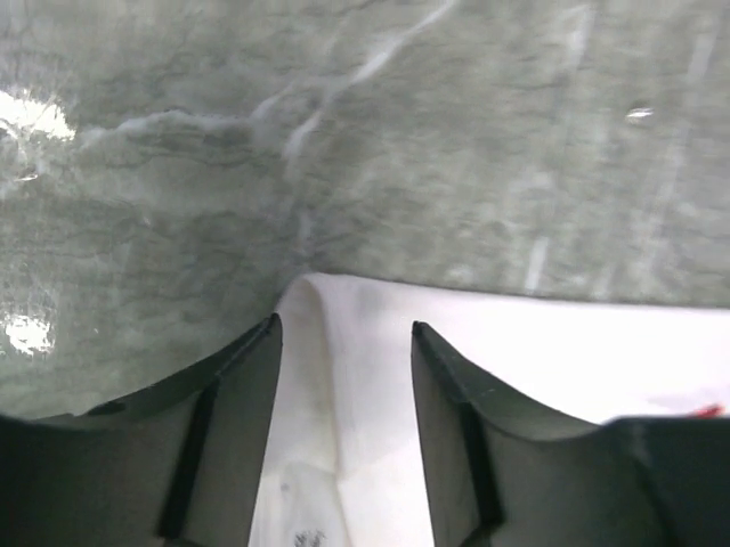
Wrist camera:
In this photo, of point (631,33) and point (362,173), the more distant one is point (631,33).
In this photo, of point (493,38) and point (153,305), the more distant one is point (493,38).
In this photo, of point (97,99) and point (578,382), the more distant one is point (578,382).
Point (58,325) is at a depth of 14 cm.
